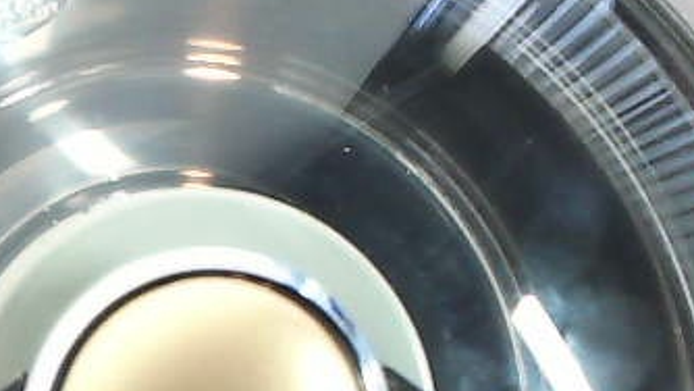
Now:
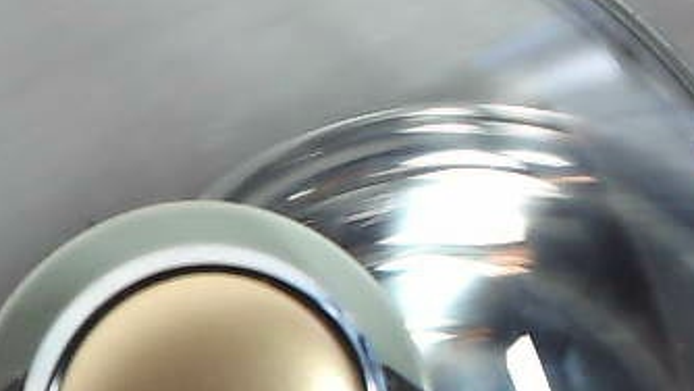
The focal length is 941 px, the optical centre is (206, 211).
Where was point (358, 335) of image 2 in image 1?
moved
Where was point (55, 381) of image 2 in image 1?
moved
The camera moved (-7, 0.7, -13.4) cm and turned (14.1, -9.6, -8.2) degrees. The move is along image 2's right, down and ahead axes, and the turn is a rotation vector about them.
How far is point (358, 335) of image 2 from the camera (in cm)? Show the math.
In image 1: it moved, so can't triangulate
Depth by eye ~ 11.2 cm
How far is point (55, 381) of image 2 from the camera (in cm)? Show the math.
In image 1: it moved, so can't triangulate
Depth by eye ~ 10.9 cm
